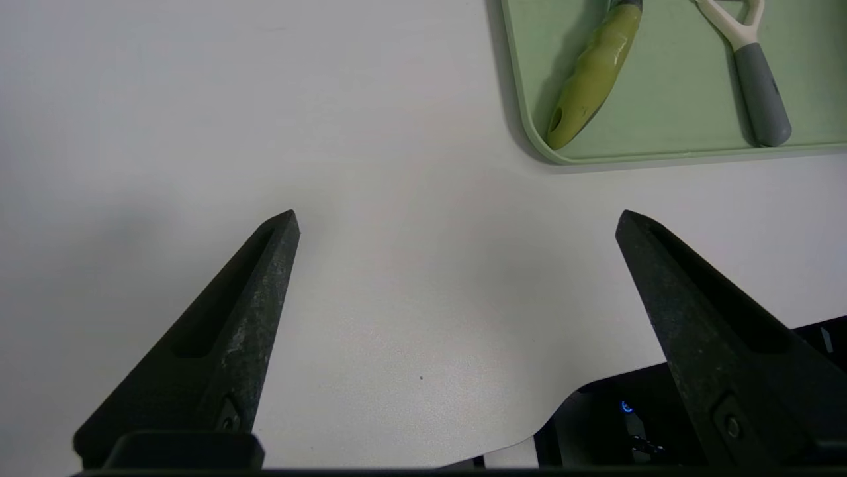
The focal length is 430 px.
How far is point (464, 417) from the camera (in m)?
0.250
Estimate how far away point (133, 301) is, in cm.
21.0
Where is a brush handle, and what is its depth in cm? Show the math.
Pixel: (589, 79)
Endpoints: (575, 63), (614, 83)
Apparent span = √((614 − 575)² + (83 − 63)²) = 44 px
Actual span ≈ 2.9 cm
Depth = focal length × actual span ÷ apparent span = 430 × 2.9 ÷ 44 = 28.3 cm
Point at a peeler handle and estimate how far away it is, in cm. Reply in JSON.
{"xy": [760, 100], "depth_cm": 33.7}
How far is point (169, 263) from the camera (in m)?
0.216
